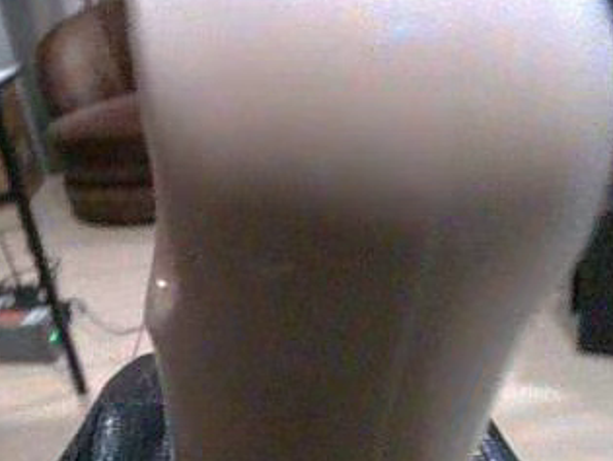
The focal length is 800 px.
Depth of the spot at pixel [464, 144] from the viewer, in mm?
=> 53 mm.
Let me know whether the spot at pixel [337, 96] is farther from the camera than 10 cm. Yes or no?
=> No.
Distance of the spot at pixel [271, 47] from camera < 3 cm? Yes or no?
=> No.
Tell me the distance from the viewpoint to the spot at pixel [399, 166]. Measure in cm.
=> 5.2 cm.
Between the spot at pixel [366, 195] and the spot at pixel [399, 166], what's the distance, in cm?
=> 0.3 cm.
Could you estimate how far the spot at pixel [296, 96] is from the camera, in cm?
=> 5.2 cm.
